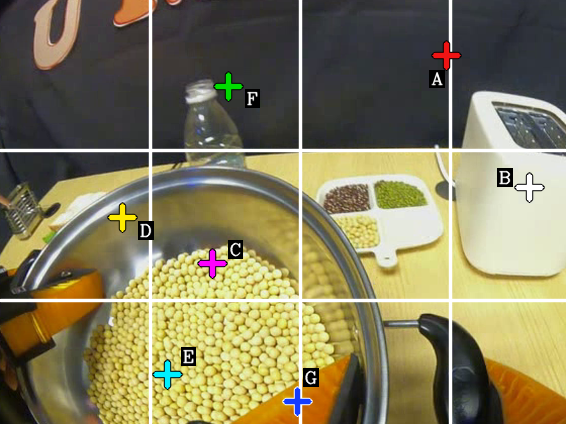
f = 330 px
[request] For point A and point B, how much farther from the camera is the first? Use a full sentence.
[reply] Compared with point B, point A is farther from the lens by 28.6 centimetres.
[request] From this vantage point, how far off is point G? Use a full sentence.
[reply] In camera coordinates, point G has a depth of 9.5 centimetres.
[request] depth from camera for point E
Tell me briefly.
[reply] The scene depth at point E is 18.5 centimetres.
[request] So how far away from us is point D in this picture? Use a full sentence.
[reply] In camera coordinates, point D has a depth of 25.2 centimetres.
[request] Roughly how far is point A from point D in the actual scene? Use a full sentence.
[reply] Measured point to point, point A and point D are 58.5 centimetres apart.
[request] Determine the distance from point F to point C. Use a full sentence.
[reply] The straight-line distance between point F and point C is 50.5 centimetres.
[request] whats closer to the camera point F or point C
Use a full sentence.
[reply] Comparing point F and point C, the smaller distance from the camera belongs to point C.
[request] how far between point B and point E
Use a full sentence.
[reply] The direct distance between point B and point E works out to 31.5 centimetres.
